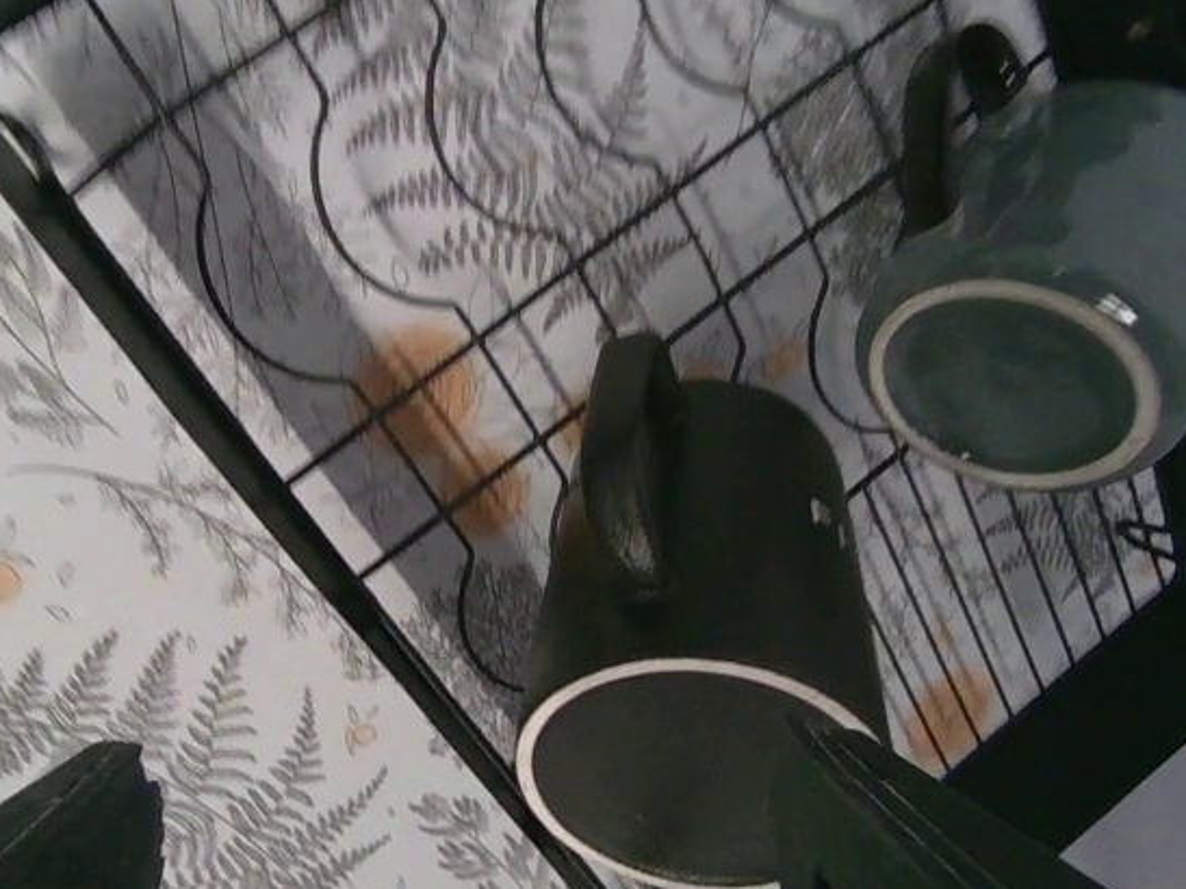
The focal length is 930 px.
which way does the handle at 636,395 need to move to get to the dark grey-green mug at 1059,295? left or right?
right
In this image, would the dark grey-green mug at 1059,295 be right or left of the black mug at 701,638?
right
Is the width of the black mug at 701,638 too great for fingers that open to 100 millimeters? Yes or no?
no
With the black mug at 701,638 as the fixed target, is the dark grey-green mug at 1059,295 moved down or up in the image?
down
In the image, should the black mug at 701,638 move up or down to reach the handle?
up
